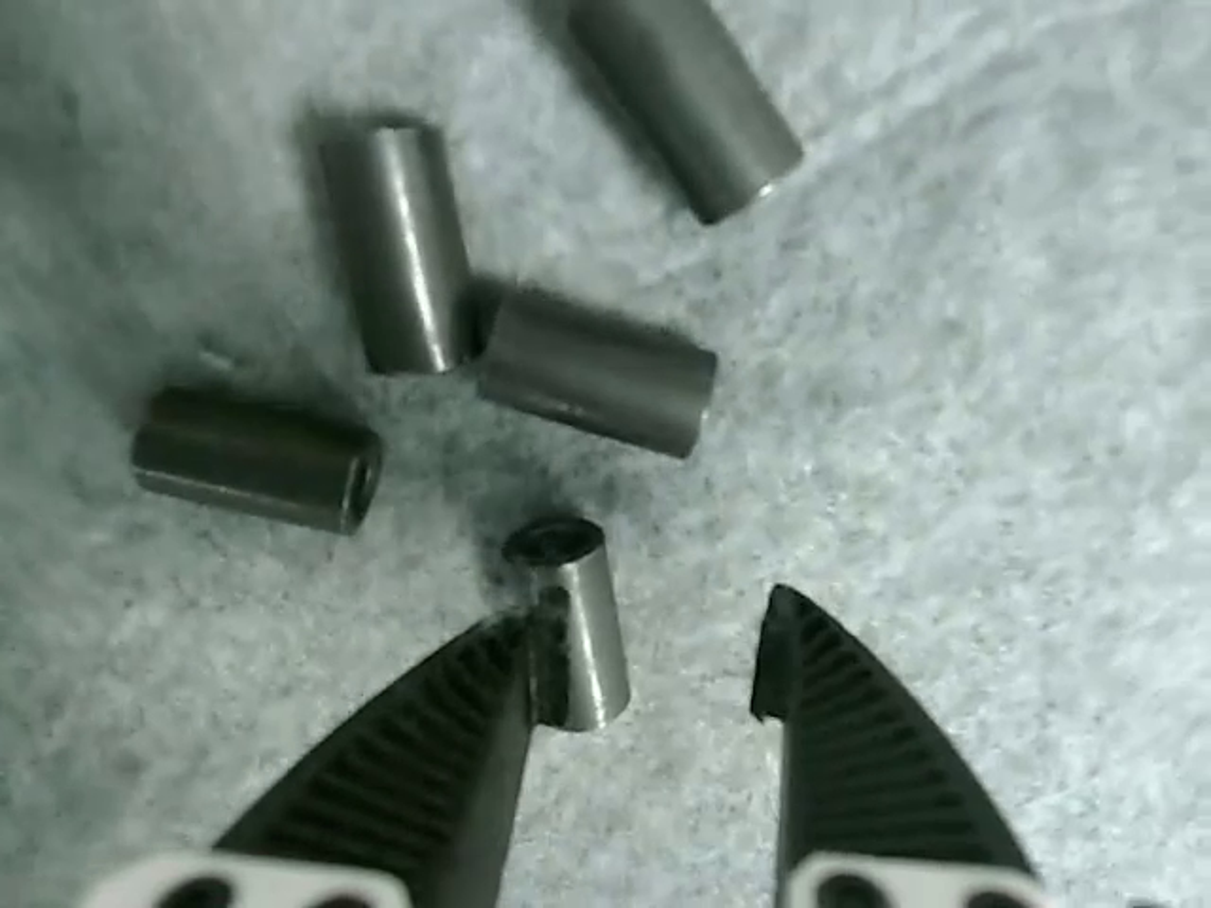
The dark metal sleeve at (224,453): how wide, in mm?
17
